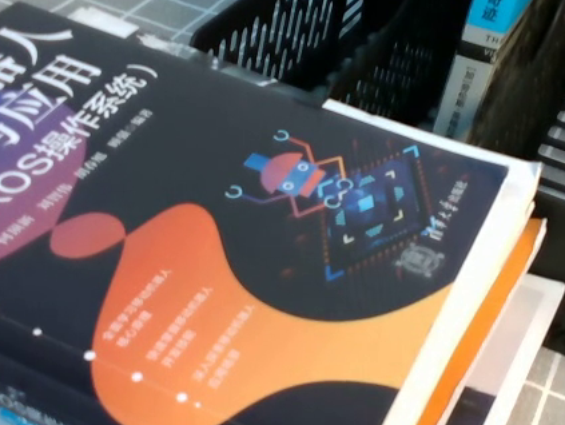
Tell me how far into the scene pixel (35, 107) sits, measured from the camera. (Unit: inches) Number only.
13.2

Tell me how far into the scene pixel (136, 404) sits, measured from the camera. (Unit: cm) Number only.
23.4

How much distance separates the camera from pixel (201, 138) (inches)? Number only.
12.8

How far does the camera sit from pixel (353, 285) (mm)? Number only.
270

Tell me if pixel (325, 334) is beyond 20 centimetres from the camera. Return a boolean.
True

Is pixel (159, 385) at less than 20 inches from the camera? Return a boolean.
True

